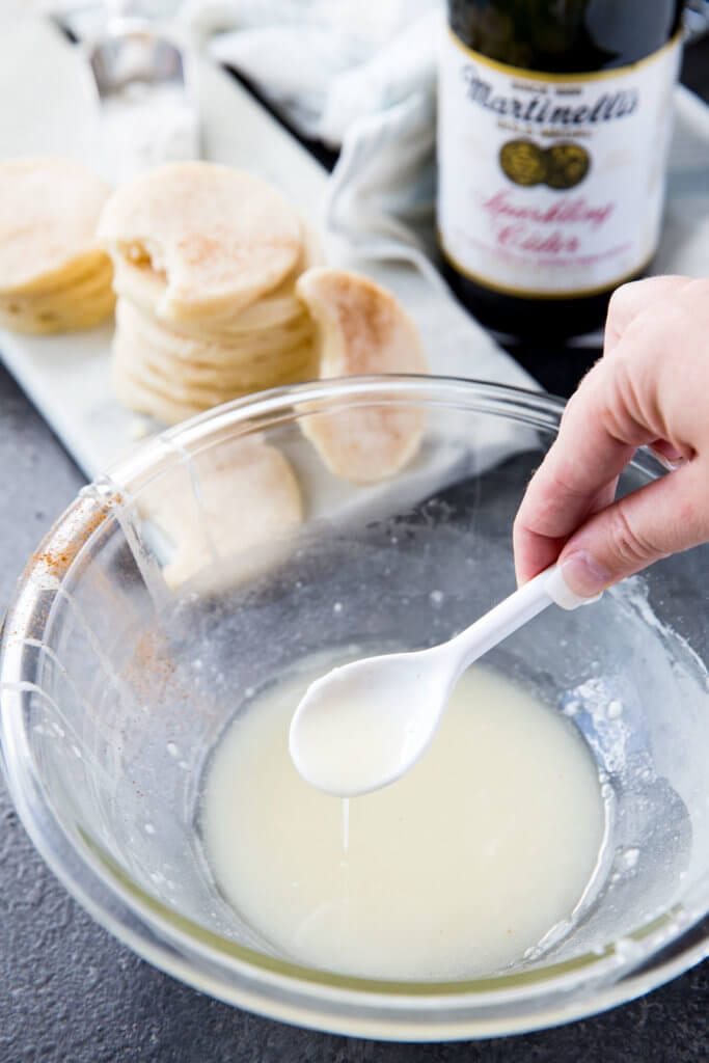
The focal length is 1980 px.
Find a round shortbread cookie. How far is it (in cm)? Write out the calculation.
Location: (361, 352)
Edges: (349, 273), (377, 480)
Apparent span = √((377 - 349)² + (480 - 273)²) = 209 px
Actual span ≈ 6.8 cm
Depth = focal length · actual span / apparent span = 1980 · 6.8 / 209 = 64.4 cm
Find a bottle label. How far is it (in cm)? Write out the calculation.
Location: (550, 170)
Edges: (446, 255), (678, 55)
Apparent span = √((678 - 446)² + (255 - 55)²) = 306 px
Actual span ≈ 10.2 cm
Depth = focal length · actual span / apparent span = 1980 · 10.2 / 306 = 66.0 cm
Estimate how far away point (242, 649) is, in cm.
61.4
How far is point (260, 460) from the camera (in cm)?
60.6
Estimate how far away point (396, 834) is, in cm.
57.1
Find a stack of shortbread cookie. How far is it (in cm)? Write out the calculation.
Location: (206, 289)
Edges: (201, 163), (210, 405)
Apparent span = √((210 - 201)² + (405 - 163)²) = 242 px
Actual span ≈ 8.1 cm
Depth = focal length · actual span / apparent span = 1980 · 8.1 / 242 = 66.3 cm
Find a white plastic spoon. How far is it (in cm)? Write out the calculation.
Location: (400, 698)
Edges: (300, 771), (562, 580)
Apparent span = √((562 - 300)² + (771 - 580)²) = 324 px
Actual span ≈ 9.1 cm
Depth = focal length · actual span / apparent span = 1980 · 9.1 / 324 = 55.6 cm
